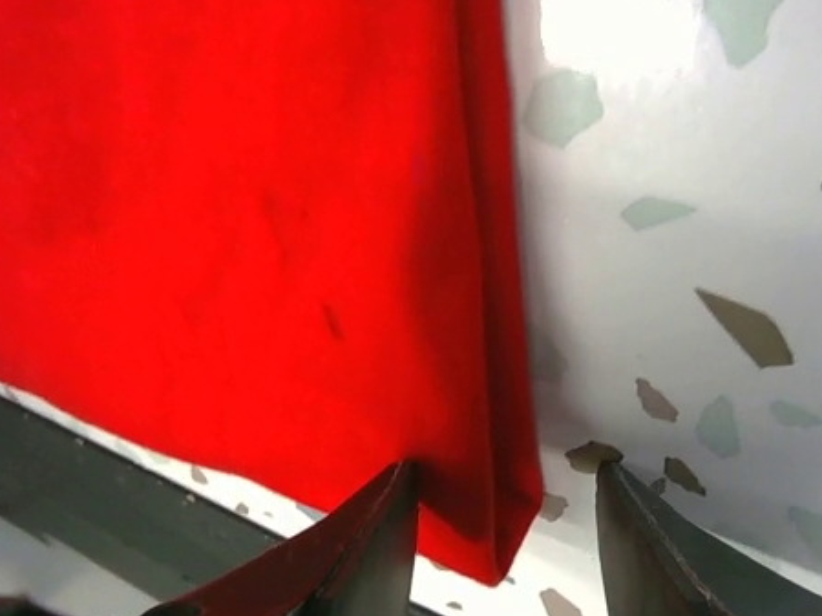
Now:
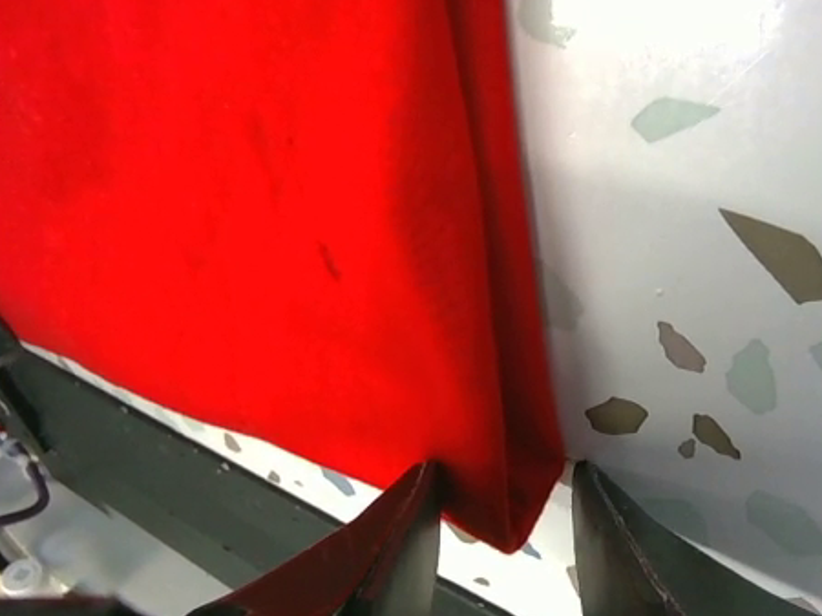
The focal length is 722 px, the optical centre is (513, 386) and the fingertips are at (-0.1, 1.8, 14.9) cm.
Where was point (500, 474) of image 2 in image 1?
[487, 498]
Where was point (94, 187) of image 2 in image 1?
[82, 238]
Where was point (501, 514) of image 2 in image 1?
[486, 534]
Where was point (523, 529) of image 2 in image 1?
[504, 555]
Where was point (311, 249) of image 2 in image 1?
[312, 311]
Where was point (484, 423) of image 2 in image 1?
[474, 453]
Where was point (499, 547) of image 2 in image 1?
[480, 569]
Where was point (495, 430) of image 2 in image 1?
[484, 460]
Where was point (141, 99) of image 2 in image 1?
[150, 165]
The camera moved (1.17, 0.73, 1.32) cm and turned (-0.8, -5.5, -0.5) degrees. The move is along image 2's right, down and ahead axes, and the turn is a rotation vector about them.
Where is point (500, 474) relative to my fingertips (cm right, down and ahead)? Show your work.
In image 1: (487, 498)
Lens distortion: small
Without the rotation = (487, 498) rotated by (0.8, 5.5, 0.5) degrees = (555, 488)
Parallax in x = 555 − 500 = 55 px
Pixels from centre = 555 − 513 = 42 px
Depth = (focal length × move right − pixels from centre × move ahead) / parallax = (722 × 1.17 − 42 × 1.32) / 55 = (844.74 − 55.44) / 55 = 789.3 / 55 = 14.4 cm
Right of the camera = (x − centre x) × depth / focal length = (500 − 513) × 14.4 / 722 = -0.3 cm
Down from the camera = (y − centre y) × depth / focal length = (474 − 386) × 14.4 / 722 = 1.8 cm
Offset = (right, down, depth) − fingertips = (-0.3, 1.8, 14.4) − (-0.1, 1.8, 14.9) = (-0.2, 0.0, -0.5) cm
Between the fingers? yes
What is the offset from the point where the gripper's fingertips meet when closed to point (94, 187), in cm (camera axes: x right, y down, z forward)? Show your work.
In image 1: (82, 238)
Lens distortion: small
Without the rotation = (82, 238) rotated by (0.8, 5.5, 0.5) degrees = (171, 232)
Parallax in x = 171 − 94 = 77 px
Pixels from centre = 171 − 513 = -342 px
Depth = (focal length × move right − pixels from centre × move ahead) / parallax = (722 × 1.17 − (-342) × 1.32) / 77 = (844.74 − (-451.44)) / 77 = 1296.18 / 77 = 16.8 cm
Right of the camera ≈ -9.9 cm
Down from the camera ≈ -4.7 cm
Offset = (right, down, depth) − fingertips = (-9.9, -4.7, 16.8) − (-0.1, 1.8, 14.9) = (-9.8, -6.5, 1.9) cm
Between the fingers? no
